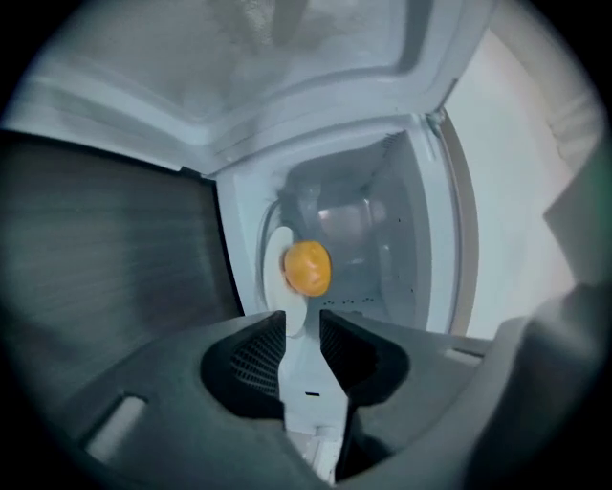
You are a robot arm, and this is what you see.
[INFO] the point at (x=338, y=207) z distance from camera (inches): 14.1
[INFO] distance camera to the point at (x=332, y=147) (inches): 4.8
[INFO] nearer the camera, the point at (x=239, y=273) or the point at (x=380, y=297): point at (x=239, y=273)
